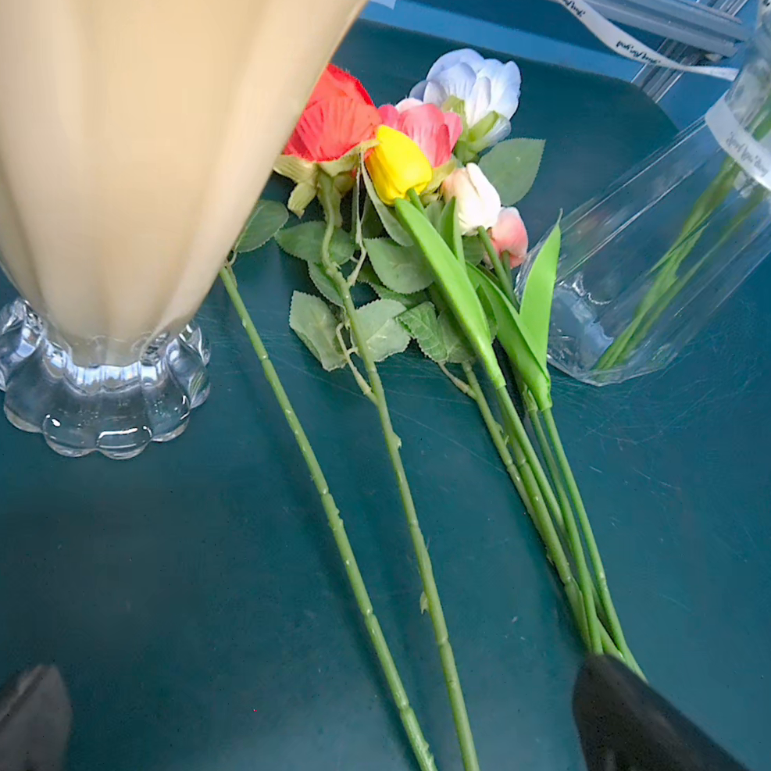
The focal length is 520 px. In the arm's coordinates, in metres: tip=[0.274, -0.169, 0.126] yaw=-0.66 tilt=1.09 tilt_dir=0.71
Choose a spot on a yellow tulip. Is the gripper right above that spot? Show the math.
Yellow tulip: at (397, 161)
Spot straight below the gripper: (206, 695)
Gap right in the image ~ 0.072 m
Gap up in the image ~ 0.246 m
Image right, in the arm's axes = (cos(yaw), sin(yaw)) = (cos(-0.66), sin(-0.66)) = (0.790, -0.613)
Image up, in the arm's axes = (-sin(yaw), cos(yaw)) = (0.613, 0.790)
Move = gap right * image right + gap up * image up = 0.072 * (0.790, -0.613) + 0.246 * (0.613, 0.790) = (0.208, 0.150) m
Target = tip + move = (0.274, -0.169) + (0.208, 0.150) = (0.482, -0.019) m
Distance to move = sqrt(0.208**2 + 0.150**2) = 0.256 m
Lined up (within 0.02 m)? 0.256 >= 0.02, so no
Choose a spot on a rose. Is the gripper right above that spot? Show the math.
Rose: at (469, 83)
Spot straight below the gripper: (206, 695)
Gap right in the image ~ 0.139 m
Gap up in the image ~ 0.353 m
Image right, in the arm's axes = (cos(yaw), sin(yaw)) = (cos(-0.66), sin(-0.66)) = (0.790, -0.613)
Image up, in the arm's axes = (-sin(yaw), cos(yaw)) = (0.613, 0.790)
Move = gap right * image right + gap up * image up = 0.139 * (0.790, -0.613) + 0.353 * (0.613, 0.790) = (0.326, 0.194) m
Target = tip + move = (0.274, -0.169) + (0.326, 0.194) = (0.600, 0.025) m
Distance to move = sqrt(0.326**2 + 0.194**2) = 0.379 m
Lined up (within 0.02 m)? 0.379 >= 0.02, so no
